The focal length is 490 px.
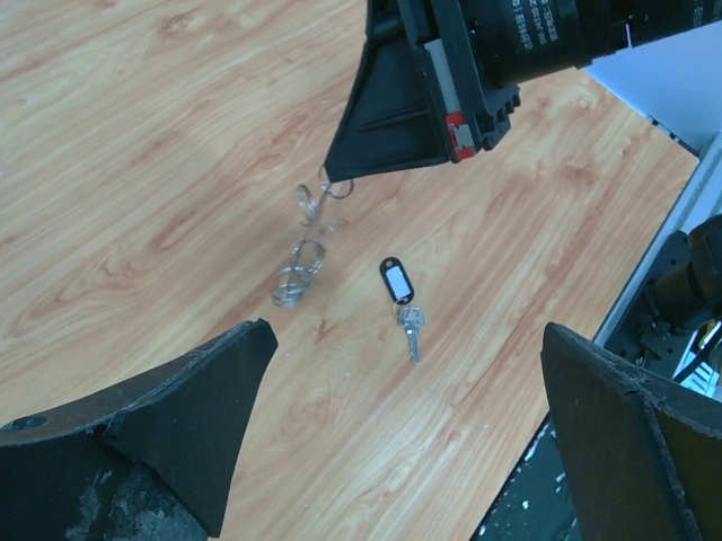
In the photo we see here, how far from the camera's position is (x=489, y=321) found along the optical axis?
460 millimetres

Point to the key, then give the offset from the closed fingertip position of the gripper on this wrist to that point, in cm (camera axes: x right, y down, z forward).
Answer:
[401,295], offset (2.6, 0.5, 30.0)

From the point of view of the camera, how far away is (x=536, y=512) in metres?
0.39

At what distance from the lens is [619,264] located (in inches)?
20.17

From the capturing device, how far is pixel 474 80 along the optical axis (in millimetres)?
190

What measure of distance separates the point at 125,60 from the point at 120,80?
0.03 m

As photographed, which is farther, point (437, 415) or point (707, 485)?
point (437, 415)

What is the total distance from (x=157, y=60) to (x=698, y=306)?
591 millimetres

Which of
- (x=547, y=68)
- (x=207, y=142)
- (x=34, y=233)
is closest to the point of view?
(x=547, y=68)

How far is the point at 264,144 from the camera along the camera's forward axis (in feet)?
1.65

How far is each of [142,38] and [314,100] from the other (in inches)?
7.37

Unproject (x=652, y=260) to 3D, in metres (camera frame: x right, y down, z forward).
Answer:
(0.328, -0.011, 0.519)

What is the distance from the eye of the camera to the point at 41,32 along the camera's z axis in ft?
1.69

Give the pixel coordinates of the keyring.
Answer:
[299,272]

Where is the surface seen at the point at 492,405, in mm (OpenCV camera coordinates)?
(118, 121, 427)

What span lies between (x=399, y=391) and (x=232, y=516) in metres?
0.16

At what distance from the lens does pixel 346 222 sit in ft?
1.57

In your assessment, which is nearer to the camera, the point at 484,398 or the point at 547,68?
the point at 547,68

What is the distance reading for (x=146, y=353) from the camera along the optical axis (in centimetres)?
40.3
